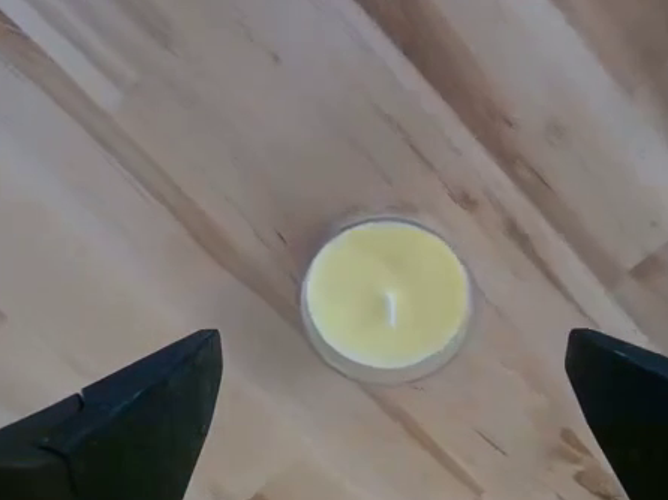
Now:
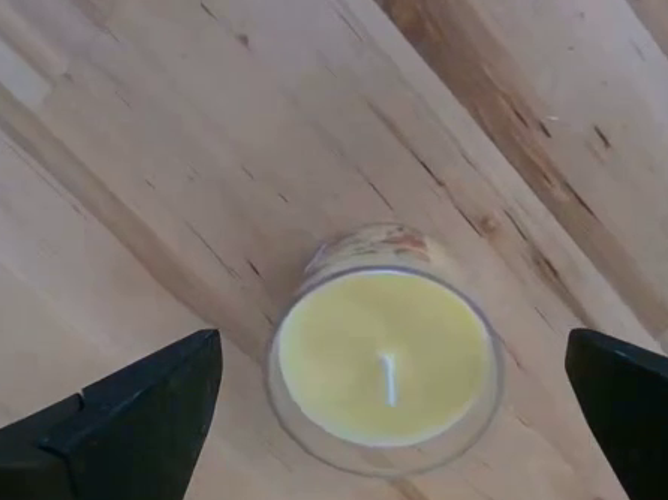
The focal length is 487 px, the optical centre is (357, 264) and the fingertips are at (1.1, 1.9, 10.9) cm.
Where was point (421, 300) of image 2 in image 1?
[416, 248]
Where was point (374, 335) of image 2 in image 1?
[379, 278]
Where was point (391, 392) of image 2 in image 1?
[392, 321]
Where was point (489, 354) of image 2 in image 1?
[467, 293]
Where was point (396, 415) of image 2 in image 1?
[396, 341]
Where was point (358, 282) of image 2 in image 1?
[366, 232]
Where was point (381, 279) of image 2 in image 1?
[384, 229]
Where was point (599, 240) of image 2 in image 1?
[558, 210]
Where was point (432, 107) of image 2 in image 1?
[424, 108]
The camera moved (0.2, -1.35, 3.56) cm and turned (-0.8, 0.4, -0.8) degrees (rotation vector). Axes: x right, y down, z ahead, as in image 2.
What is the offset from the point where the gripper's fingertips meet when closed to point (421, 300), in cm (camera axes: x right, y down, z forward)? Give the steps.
Match in image 1: (416, 248)
Lens distortion: small
With the camera's turn undone = (416, 248) rotated by (0.8, -0.4, 0.8) degrees = (413, 242)
Shift in y = 242 - 300 = -58 px
Pixels from centre = 242 - 264 = -22 px
Depth = (focal length × move down - pixels from centre × move ahead) / shift = (487 × (-1.35) - (-22) × 3.56) / (-58) = (-657.45 - (-78.32)) / (-58) = -579.13 / (-58) = 10.0 cm
Right of the camera = (x - centre x) × depth / focal length = (421 - 357) × 10.0 / 487 = 1.3 cm
Down from the camera = (y - centre y) × depth / focal length = (300 - 264) × 10.0 / 487 = 0.7 cm
Offset = (right, down, depth) - fingertips = (1.3, 0.7, 10.0) - (1.1, 1.9, 10.9) = (0.2, -1.2, -0.9) cm
If I closed now, would that point be between the fingertips? maybe
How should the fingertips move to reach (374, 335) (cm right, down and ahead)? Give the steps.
Match in image 1: (379, 278)
Lens distortion: small
With the camera's turn undone = (379, 278) rotated by (0.8, -0.4, 0.8) degrees = (375, 271)
Shift in y = 271 - 335 = -64 px
Pixels from centre = 271 - 264 = 7 px
Depth = (focal length × move down - pixels from centre × move ahead) / shift = (487 × (-1.35) - 7 × 3.56) / (-64) = (-657.45 - 24.92) / (-64) = -682.37 / (-64) = 10.7 cm
Right of the camera = (x - centre x) × depth / focal length = (374 - 357) × 10.7 / 487 = 0.4 cm
Down from the camera = (y - centre y) × depth / focal length = (335 - 264) × 10.7 / 487 = 1.6 cm
Offset = (right, down, depth) - fingertips = (0.4, 1.6, 10.7) - (1.1, 1.9, 10.9) = (-0.7, -0.3, -0.2) cm
If I closed now, would that point be between the fingertips? yes
